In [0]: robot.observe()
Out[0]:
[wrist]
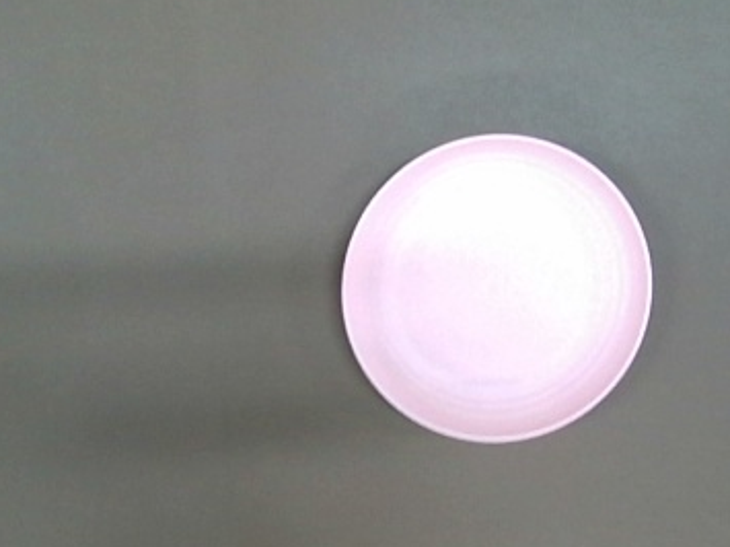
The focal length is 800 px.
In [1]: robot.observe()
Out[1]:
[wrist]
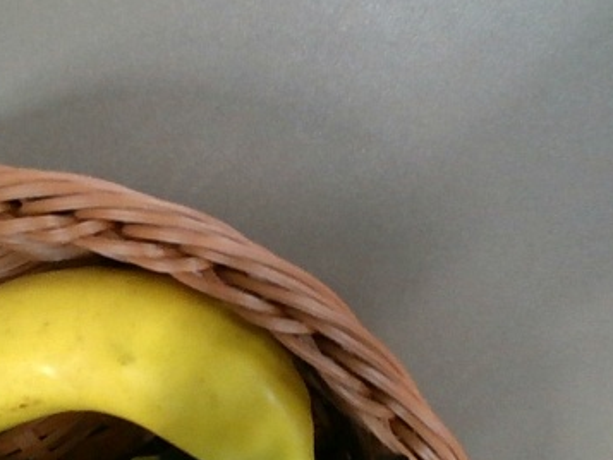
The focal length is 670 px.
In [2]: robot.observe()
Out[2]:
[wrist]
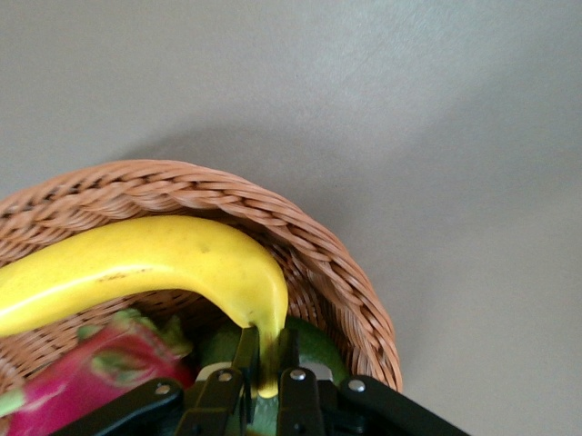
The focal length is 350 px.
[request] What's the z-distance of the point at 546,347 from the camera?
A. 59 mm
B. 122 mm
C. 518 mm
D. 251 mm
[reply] D
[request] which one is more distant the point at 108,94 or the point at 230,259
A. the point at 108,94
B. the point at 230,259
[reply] A
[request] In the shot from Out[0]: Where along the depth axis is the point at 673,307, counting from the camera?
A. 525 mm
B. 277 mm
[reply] A
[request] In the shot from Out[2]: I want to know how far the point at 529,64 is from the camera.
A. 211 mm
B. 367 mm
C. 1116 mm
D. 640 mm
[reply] A
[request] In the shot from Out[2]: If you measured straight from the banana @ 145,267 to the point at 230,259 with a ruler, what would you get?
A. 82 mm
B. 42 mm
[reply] B
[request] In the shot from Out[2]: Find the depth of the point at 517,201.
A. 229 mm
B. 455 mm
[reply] A
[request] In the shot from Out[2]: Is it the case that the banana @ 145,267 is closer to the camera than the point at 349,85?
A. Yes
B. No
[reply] A
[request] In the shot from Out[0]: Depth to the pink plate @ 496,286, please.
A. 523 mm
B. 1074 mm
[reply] A
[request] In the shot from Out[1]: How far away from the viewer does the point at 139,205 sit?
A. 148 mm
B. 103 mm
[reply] A
